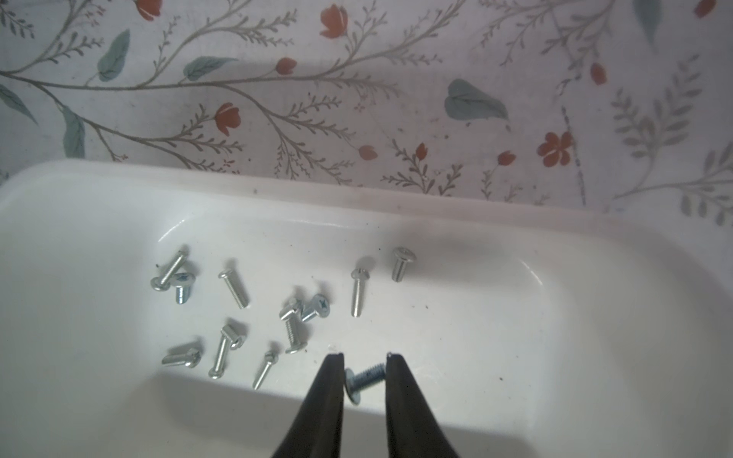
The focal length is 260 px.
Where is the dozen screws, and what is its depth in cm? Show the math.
Location: (233, 288)
Opposite edges: (224, 270), (247, 305)
Apparent size = √((247 - 224)² + (305 - 270)²) = 42 px
Real size ≈ 2.3 cm
Distance from the camera = focal length · real size / apparent size = 260 · 2.3 / 42 = 14.2 cm
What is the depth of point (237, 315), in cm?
14.8
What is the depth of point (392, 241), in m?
0.134
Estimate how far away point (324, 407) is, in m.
0.067
